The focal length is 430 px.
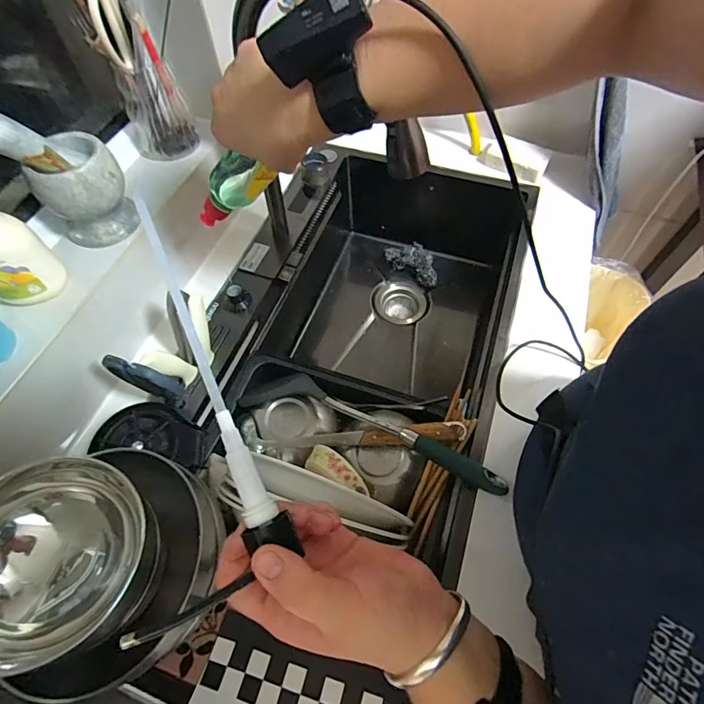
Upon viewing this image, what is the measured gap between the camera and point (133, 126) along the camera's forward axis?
0.620 m

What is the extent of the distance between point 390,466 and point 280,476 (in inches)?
7.46

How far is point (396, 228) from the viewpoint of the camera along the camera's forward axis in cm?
96.3

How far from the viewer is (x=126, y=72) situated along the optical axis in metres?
0.549

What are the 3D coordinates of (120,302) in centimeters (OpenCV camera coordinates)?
(-32.7, -7.0, 60.2)

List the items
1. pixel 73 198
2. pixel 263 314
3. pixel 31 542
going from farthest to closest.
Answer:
1. pixel 263 314
2. pixel 73 198
3. pixel 31 542

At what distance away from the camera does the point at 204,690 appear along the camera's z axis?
41.7 cm

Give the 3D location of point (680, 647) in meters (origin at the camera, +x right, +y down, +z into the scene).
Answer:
(0.135, 0.122, 0.176)

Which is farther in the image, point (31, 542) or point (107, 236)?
point (107, 236)

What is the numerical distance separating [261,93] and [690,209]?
0.905 metres

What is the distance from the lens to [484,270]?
94.4 cm

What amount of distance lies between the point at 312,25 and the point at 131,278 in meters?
0.457

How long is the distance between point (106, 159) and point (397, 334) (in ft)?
1.876

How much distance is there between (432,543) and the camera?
52.0cm

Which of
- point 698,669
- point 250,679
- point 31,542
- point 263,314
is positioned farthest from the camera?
point 263,314

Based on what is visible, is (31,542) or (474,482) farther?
(474,482)

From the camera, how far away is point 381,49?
0.287 metres

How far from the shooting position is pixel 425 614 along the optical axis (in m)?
0.254

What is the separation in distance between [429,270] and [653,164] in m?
0.456

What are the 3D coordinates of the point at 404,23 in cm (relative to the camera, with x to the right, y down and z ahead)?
(3.4, -21.4, 27.8)

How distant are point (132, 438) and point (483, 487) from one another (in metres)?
0.433

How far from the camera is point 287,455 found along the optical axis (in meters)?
0.605

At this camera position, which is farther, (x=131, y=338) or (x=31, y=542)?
(x=131, y=338)
